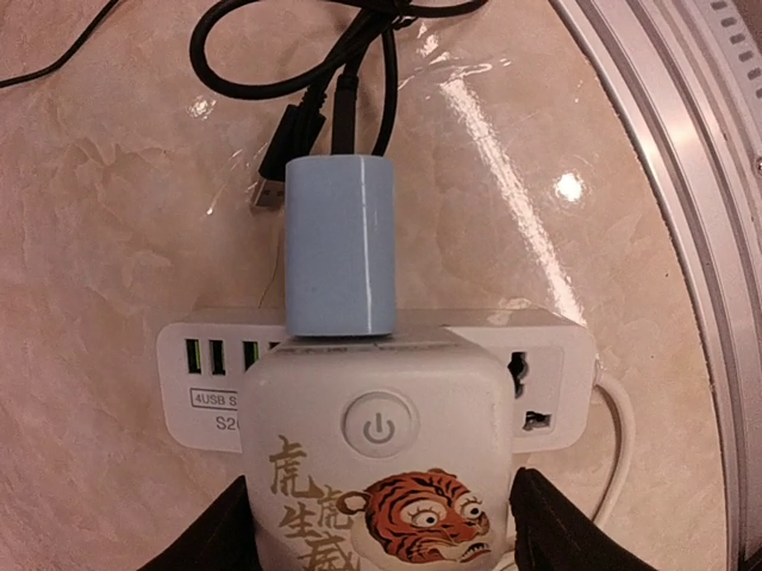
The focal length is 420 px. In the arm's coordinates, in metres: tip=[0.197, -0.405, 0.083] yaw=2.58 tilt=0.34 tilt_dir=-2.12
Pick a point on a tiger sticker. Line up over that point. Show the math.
Tiger sticker: pixel (417, 518)
Where the gripper would land: (387, 494)
Error right in the image ≈ 0.006 m
Error up in the image ≈ 0.007 m, after correcting for the viewing angle (in raw pixels, the point is below the landing spot)
Image right, in the arm's axes = (cos(yaw), sin(yaw)) = (cos(2.58), sin(2.58)) = (-0.846, 0.533)
Image up, in the arm's axes = (-sin(yaw), cos(yaw)) = (-0.533, -0.846)
Move = error right × image right + error up × image up = 0.006 × (-0.846, 0.533) + 0.007 × (-0.533, -0.846) = (-0.009, -0.003) m
New position = tip + move = (0.197, -0.405) + (-0.009, -0.003) = (0.188, -0.408) m
Length of the move = √((-0.009)² + (-0.003)²) = 0.009 m
Lined up before moving (within 0.02 m)? 0.009 < 0.02, so yes
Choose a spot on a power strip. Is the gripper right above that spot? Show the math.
Power strip: pixel (207, 351)
Where the gripper would land: (387, 494)
Error right in the image ≈ -0.060 m
Error up in the image ≈ 0.025 m
Image right, in the arm's axes = (cos(yaw), sin(yaw)) = (cos(2.58), sin(2.58)) = (-0.846, 0.533)
Image up, in the arm's axes = (-sin(yaw), cos(yaw)) = (-0.533, -0.846)
Move = error right × image right + error up × image up = -0.060 × (-0.846, 0.533) + 0.025 × (-0.533, -0.846) = (0.037, -0.053) m
New position = tip + move = (0.197, -0.405) + (0.037, -0.053) = (0.234, -0.458) m
Length of the move = √(0.037² + (-0.053)²) = 0.065 m
Lined up (within 0.02 m)? 0.065 ≥ 0.02, so no
